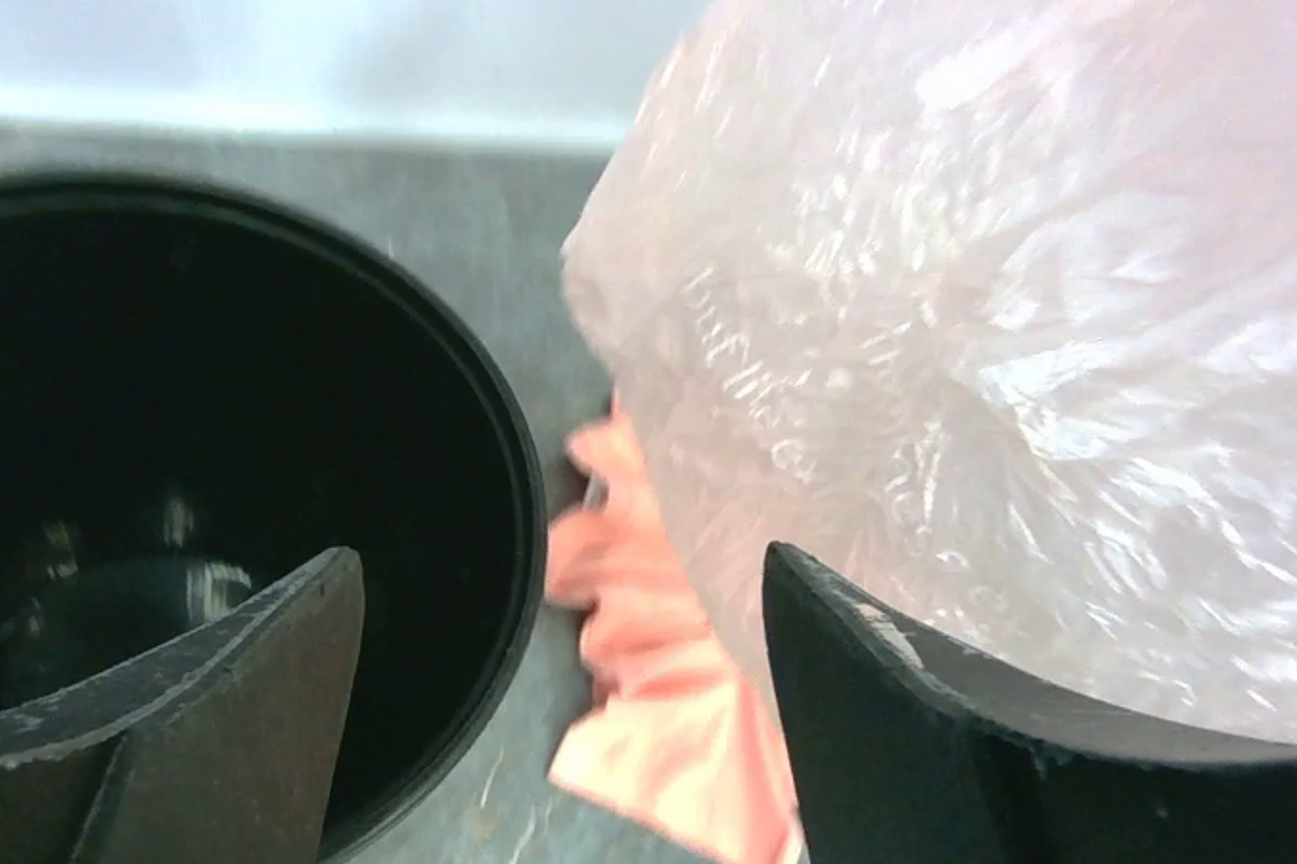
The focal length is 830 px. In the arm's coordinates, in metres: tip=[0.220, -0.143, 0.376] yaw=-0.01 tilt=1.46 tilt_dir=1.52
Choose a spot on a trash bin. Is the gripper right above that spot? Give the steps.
Trash bin: pixel (108, 391)
Where the gripper would land: (393, 746)
Error right in the picture ≈ -0.126 m
Error up in the picture ≈ 0.155 m
Picture right, in the arm's axes = (cos(yaw), sin(yaw)) = (cos(-0.01), sin(-0.01)) = (1.000, -0.010)
Picture up, in the arm's axes = (-sin(yaw), cos(yaw)) = (0.010, 1.000)
Move = error right × picture right + error up × picture up = -0.126 × (1.000, -0.010) + 0.155 × (0.010, 1.000) = (-0.124, 0.156) m
Goal = tip + move = (0.220, -0.143) + (-0.124, 0.156) = (0.096, 0.013) m
Length of the move = √((-0.124)² + 0.156²) = 0.199 m
Lined up (within 0.02 m)? 0.199 ≥ 0.02, so no
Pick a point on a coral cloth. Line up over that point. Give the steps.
Coral cloth: pixel (673, 755)
Where the gripper would land: (393, 746)
Error right in the picture ≈ 0.229 m
Error up in the picture ≈ 0.068 m
Picture right, in the arm's axes = (cos(yaw), sin(yaw)) = (cos(-0.01), sin(-0.01)) = (1.000, -0.010)
Picture up, in the arm's axes = (-sin(yaw), cos(yaw)) = (0.010, 1.000)
Move = error right × picture right + error up × picture up = 0.229 × (1.000, -0.010) + 0.068 × (0.010, 1.000) = (0.230, 0.066) m
Goal = tip + move = (0.220, -0.143) + (0.230, 0.066) = (0.450, -0.077) m
Length of the move = √(0.230² + 0.066²) = 0.239 m
Lined up before moving (within 0.02 m)? 0.239 ≥ 0.02, so no
